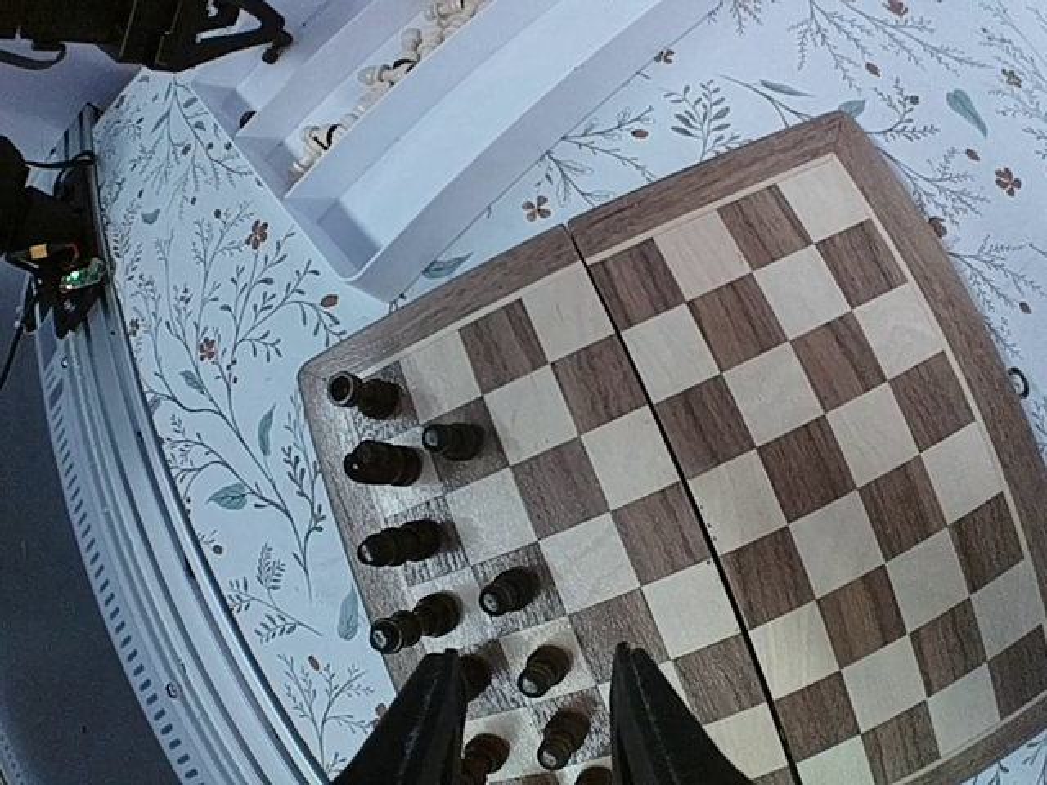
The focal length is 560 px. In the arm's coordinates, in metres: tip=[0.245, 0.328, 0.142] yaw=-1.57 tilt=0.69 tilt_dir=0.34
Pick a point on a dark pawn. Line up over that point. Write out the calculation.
Dark pawn: at (511, 592)
Where the gripper would land: (611, 588)
Offset right in the image ≈ -0.032 m
Offset up in the image ≈ 0.001 m
Image right, in the arm's axes = (cos(yaw), sin(yaw)) = (cos(-1.57), sin(-1.57)) = (0.001, -1.000)
Image up, in the arm's axes = (-sin(yaw), cos(yaw)) = (1.000, 0.001)
Move = offset right × image right + offset up × image up = -0.032 × (0.001, -1.000) + 0.001 × (1.000, 0.001) = (0.001, 0.032) m
New position = tip + move = (0.245, 0.328) + (0.001, 0.032) = (0.246, 0.360) m
Length of the move = √(0.001² + 0.032²) = 0.032 m
Already lined up (within 0.02 m)? 0.032 ≥ 0.02, so no
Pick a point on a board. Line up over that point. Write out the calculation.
Board: at (750, 478)
Where the gripper would land: (611, 588)
Offset right in the image ≈ 0.053 m
Offset up in the image ≈ 0.038 m
Image right, in the arm's axes = (cos(yaw), sin(yaw)) = (cos(-1.57), sin(-1.57)) = (0.001, -1.000)
Image up, in the arm's axes = (-sin(yaw), cos(yaw)) = (1.000, 0.001)
Move = offset right × image right + offset up × image up = 0.053 × (0.001, -1.000) + 0.038 × (1.000, 0.001) = (0.038, -0.053) m
New position = tip + move = (0.245, 0.328) + (0.038, -0.053) = (0.283, 0.275) m
Length of the move = √(0.038² + (-0.053)²) = 0.065 m
Already lined up (within 0.02 m)? 0.065 ≥ 0.02, so no
